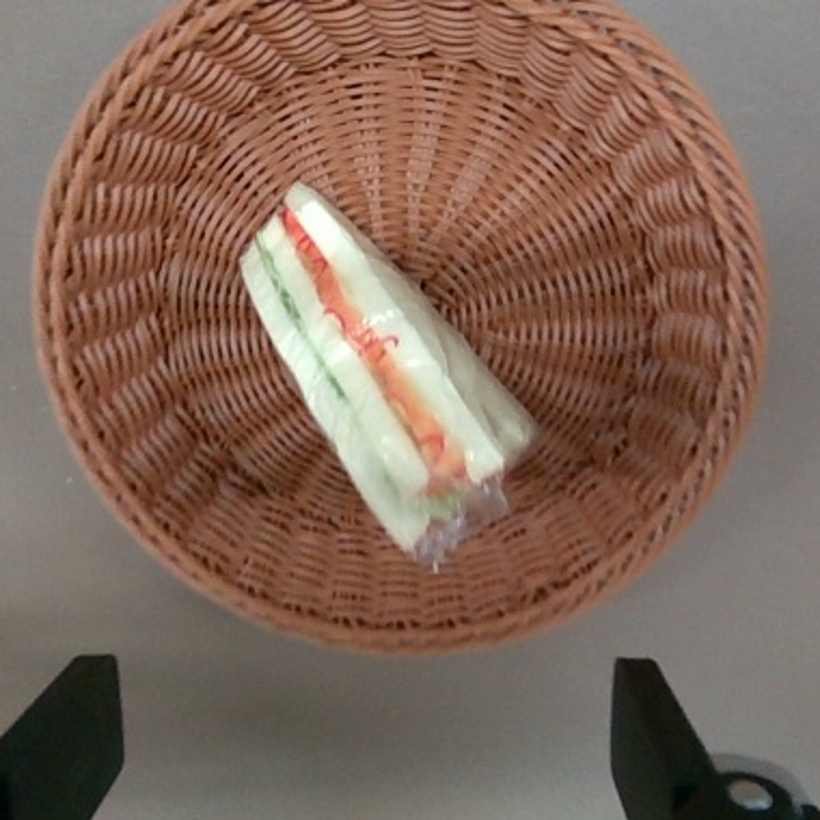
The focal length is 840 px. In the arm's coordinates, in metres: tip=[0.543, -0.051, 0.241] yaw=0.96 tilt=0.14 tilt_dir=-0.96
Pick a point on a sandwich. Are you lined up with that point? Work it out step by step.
Sandwich: at (378, 376)
Spot straight below the gripper: (413, 455)
Gap right in the picture ≈ -0.013 m
Gap up in the picture ≈ 0.020 m
Picture right, in the arm's axes = (cos(yaw), sin(yaw)) = (cos(0.96), sin(0.96)) = (0.574, 0.819)
Picture up, in the arm's axes = (-sin(yaw), cos(yaw)) = (-0.819, 0.574)
Move = gap right · picture right + gap up · picture up = -0.013 · (0.574, 0.819) + 0.020 · (-0.819, 0.574) = (-0.024, 0.001) m
Target = tip + move = (0.543, -0.051) + (-0.024, 0.001) = (0.519, -0.050) m
Length of the move = √((-0.024)² + 0.001²) = 0.024 m
Lined up (within 0.02 m)? 0.024 ≥ 0.02, so no
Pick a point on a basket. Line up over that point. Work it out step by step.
Basket: at (603, 197)
Spot straight below the gripper: (413, 455)
Gap right in the picture ≈ 0.075 m
Gap up in the picture ≈ 0.076 m
Picture right, in the arm's axes = (cos(yaw), sin(yaw)) = (cos(0.96), sin(0.96)) = (0.574, 0.819)
Picture up, in the arm's axes = (-sin(yaw), cos(yaw)) = (-0.819, 0.574)
Move = gap right · picture right + gap up · picture up = 0.075 · (0.574, 0.819) + 0.076 · (-0.819, 0.574) = (-0.019, 0.105) m
Target = tip + move = (0.543, -0.051) + (-0.019, 0.105) = (0.524, 0.054) m
Length of the move = √((-0.019)² + 0.105²) = 0.107 m
Lined up to begin with (within 0.02 m)? 0.107 ≥ 0.02, so no
